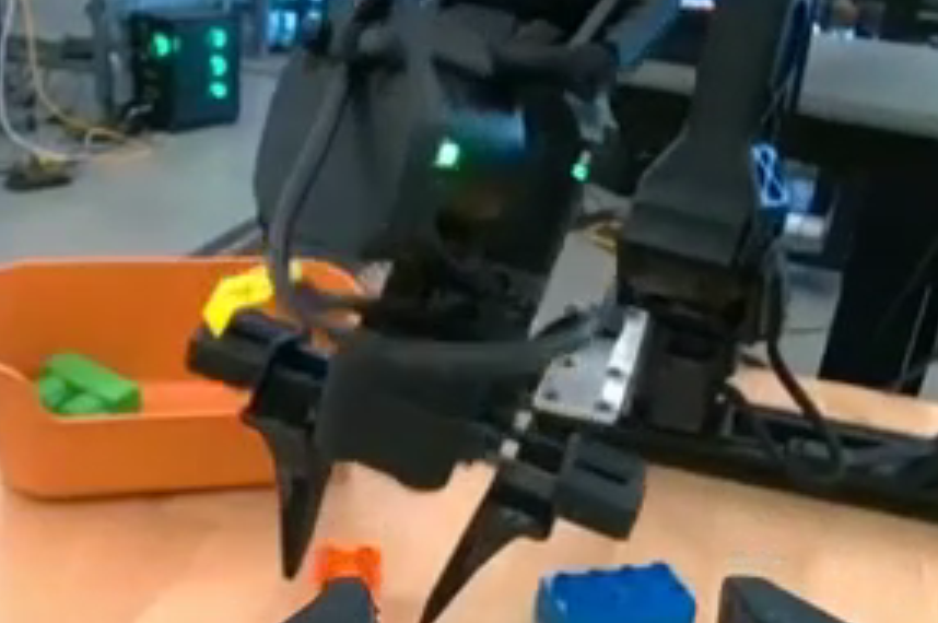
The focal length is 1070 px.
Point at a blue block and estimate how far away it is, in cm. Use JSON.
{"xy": [611, 608], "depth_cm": 46.1}
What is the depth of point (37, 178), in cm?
402.8
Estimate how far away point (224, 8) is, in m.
4.915
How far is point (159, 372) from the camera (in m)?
0.618
